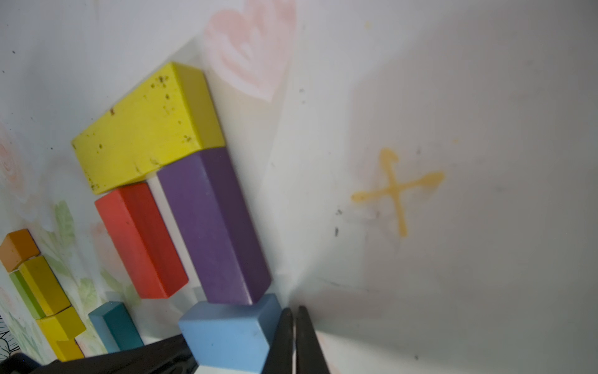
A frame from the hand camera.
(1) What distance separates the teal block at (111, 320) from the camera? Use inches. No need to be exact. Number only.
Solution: 6
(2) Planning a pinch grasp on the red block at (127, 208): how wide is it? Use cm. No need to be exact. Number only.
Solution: 3
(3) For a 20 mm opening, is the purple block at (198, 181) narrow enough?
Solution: no
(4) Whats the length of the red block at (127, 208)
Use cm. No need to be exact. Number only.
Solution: 6
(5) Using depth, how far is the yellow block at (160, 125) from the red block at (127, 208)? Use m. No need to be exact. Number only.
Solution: 0.05
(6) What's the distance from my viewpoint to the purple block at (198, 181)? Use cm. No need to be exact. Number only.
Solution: 8
